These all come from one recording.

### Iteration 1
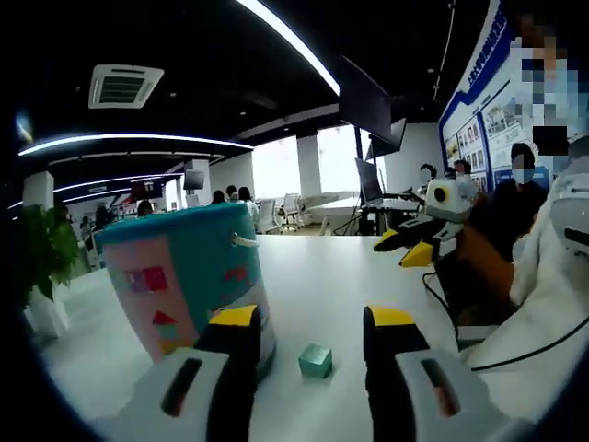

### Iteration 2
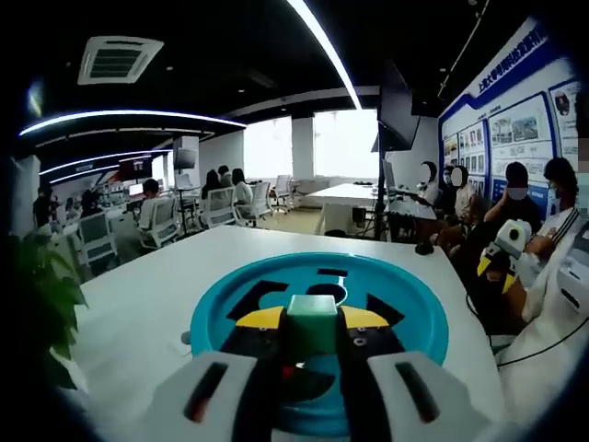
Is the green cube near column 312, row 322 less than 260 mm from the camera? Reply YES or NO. YES
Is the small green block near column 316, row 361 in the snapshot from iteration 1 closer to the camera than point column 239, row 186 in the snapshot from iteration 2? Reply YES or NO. YES
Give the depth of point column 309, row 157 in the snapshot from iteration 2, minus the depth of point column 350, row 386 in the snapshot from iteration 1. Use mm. 4595 mm
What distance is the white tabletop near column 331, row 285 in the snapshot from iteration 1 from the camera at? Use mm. 406 mm
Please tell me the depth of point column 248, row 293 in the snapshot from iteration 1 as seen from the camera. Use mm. 170 mm
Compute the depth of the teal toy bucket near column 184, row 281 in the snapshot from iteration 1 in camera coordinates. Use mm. 119 mm
